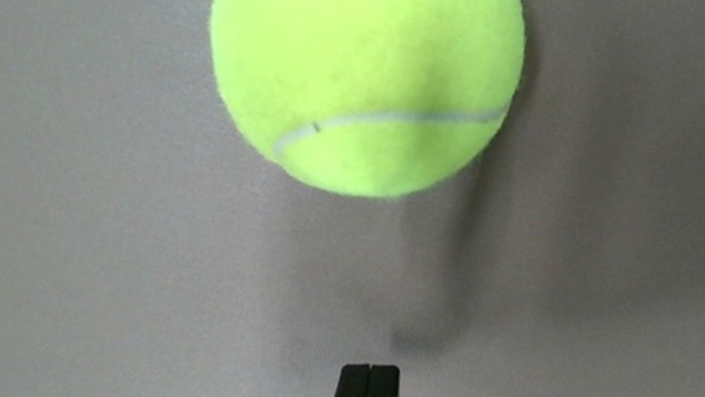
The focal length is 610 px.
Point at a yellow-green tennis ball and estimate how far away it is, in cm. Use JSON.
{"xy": [368, 39], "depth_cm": 12.3}
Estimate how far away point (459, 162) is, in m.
0.142
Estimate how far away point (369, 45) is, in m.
0.123
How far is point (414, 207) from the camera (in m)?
0.164
